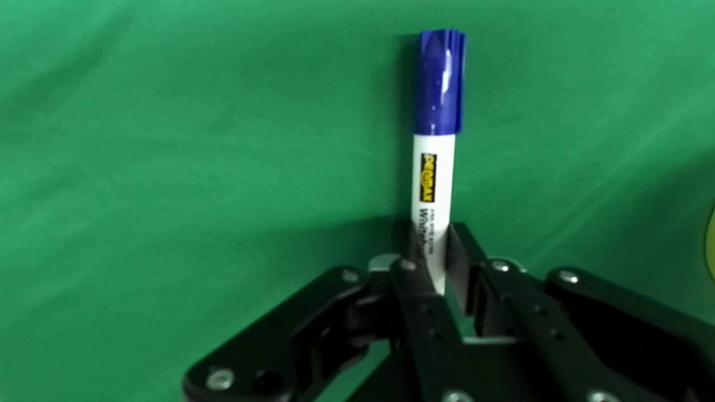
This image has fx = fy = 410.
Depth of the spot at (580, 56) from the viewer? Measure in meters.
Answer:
0.162m or so.
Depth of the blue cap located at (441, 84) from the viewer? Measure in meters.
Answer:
0.145m or so.
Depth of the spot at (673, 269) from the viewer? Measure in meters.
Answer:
0.195m or so.
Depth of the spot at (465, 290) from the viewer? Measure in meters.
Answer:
0.140m or so.
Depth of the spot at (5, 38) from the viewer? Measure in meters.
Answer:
0.141m or so.
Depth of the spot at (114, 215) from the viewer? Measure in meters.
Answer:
0.161m or so.
